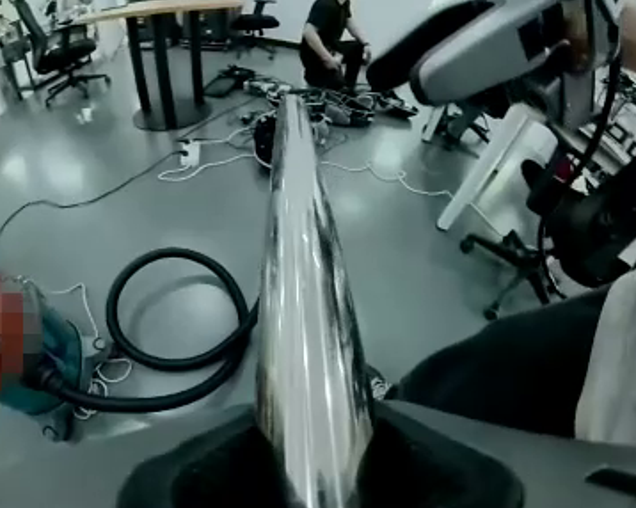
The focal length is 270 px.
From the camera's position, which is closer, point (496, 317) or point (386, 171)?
point (496, 317)

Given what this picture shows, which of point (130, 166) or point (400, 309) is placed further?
point (130, 166)

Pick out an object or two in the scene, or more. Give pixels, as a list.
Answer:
- wand (295, 357)

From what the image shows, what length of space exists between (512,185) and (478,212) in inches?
32.33

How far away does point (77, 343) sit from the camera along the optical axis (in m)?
0.598

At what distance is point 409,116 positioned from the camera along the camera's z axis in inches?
92.06

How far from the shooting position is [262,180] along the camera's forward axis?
136.4 centimetres

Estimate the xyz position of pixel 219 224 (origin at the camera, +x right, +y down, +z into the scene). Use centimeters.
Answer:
(-43.1, -13.2, 113.6)

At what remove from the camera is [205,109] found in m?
1.778

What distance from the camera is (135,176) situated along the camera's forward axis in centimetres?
123.9

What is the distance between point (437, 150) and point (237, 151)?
156.2 cm

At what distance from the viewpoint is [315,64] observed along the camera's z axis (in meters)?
2.093

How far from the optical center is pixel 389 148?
1.855m

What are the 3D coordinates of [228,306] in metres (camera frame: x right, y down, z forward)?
(-0.320, 0.185, 0.914)

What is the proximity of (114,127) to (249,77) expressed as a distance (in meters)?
1.213

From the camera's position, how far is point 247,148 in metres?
1.536

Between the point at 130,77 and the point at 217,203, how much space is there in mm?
2298

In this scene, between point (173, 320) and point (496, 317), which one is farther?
point (496, 317)
